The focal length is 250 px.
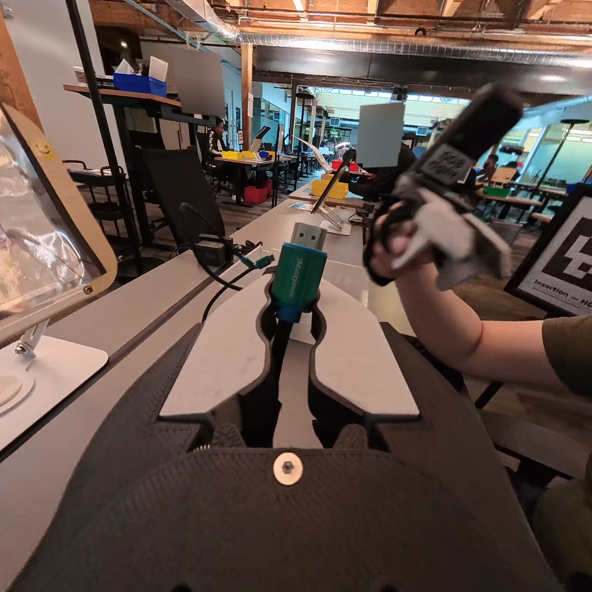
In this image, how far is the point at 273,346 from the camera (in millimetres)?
113

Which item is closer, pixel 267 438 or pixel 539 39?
pixel 267 438

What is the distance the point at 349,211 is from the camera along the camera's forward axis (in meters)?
1.796

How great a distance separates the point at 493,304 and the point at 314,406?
109.01 inches

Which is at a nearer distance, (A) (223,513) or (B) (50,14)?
(A) (223,513)

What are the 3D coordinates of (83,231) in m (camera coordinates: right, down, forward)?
(-0.295, -0.090, 0.345)

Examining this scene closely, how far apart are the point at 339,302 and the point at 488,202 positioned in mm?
5518

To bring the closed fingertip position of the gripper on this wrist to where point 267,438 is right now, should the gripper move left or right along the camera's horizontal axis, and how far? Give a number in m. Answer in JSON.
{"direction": "left", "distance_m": 0.036}

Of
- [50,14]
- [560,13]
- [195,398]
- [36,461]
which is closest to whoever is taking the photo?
[195,398]

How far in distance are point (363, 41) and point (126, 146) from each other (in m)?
4.779

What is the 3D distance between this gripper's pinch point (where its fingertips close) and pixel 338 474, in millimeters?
105

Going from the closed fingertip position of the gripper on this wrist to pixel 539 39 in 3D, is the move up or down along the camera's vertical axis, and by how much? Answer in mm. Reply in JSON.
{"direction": "up", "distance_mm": 4010}

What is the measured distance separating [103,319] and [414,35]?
20.782 feet

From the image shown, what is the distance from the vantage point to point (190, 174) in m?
1.079

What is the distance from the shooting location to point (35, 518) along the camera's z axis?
0.237 m

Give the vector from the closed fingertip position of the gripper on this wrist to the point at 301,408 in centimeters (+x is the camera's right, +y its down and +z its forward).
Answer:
(0.8, 17.5, 22.4)

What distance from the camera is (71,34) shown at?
3.677 m

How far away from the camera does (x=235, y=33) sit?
468.2 centimetres

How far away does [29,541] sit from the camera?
224 mm

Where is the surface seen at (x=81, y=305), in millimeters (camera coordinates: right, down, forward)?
(-1223, 55, 1416)

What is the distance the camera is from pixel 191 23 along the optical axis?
498.0cm

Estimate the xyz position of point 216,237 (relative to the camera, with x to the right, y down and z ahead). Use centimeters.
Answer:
(-24.3, -17.9, 75.6)

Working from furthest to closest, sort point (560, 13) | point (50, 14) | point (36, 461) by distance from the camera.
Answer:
point (560, 13) → point (50, 14) → point (36, 461)

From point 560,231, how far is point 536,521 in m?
0.651

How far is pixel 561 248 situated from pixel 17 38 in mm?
5874

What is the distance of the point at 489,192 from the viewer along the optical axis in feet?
12.213

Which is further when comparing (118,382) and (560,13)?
(560,13)
